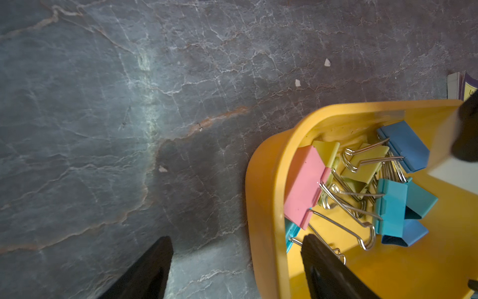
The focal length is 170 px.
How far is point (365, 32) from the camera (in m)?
0.21
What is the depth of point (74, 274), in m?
0.10
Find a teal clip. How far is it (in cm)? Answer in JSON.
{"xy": [390, 204], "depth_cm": 17.3}
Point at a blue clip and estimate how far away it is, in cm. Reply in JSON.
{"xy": [405, 144], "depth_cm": 17.3}
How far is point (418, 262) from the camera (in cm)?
17.9
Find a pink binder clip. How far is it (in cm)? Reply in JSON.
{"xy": [309, 171], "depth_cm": 12.9}
